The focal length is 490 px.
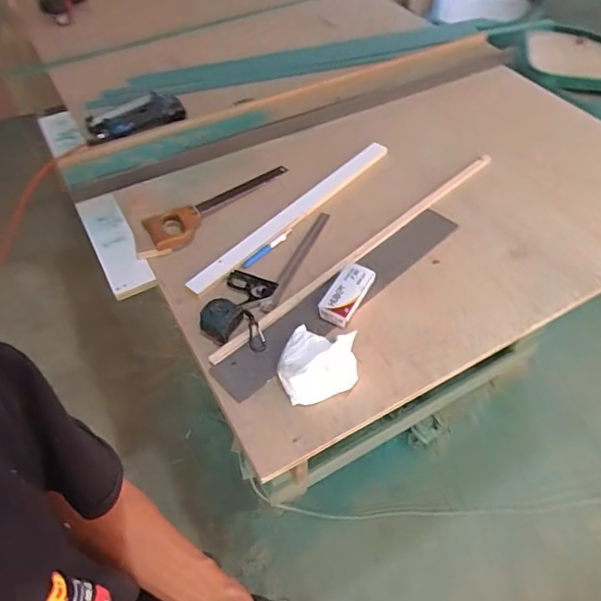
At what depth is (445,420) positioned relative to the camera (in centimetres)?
159.1

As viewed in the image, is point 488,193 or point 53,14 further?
point 53,14

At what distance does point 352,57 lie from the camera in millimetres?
1471

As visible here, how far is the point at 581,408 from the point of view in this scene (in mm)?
1602

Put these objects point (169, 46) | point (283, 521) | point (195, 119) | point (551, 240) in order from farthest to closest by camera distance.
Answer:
point (169, 46), point (283, 521), point (195, 119), point (551, 240)

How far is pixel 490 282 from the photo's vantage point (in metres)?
0.94

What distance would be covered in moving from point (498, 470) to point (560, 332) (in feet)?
1.71

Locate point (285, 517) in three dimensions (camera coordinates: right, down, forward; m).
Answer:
(-0.045, 0.636, 1.433)

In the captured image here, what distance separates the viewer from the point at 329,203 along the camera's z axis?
109.9cm

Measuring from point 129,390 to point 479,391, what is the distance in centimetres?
116.4

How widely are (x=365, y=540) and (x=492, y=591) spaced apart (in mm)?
357

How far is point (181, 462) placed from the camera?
1504 mm

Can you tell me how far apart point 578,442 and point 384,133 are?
114.4 cm

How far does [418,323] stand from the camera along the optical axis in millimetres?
900

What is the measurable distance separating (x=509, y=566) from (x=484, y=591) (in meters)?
0.10

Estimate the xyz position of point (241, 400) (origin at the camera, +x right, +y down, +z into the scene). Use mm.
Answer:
(-98, 165, 812)

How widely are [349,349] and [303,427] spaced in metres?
0.15

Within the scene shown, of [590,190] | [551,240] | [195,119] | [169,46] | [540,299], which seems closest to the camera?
[540,299]

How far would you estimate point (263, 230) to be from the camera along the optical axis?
1.03 m

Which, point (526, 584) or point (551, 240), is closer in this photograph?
point (551, 240)

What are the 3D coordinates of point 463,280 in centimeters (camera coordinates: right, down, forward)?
(31.5, -3.9, 94.7)

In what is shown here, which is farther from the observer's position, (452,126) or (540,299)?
(452,126)

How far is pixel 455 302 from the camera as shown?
0.92 m
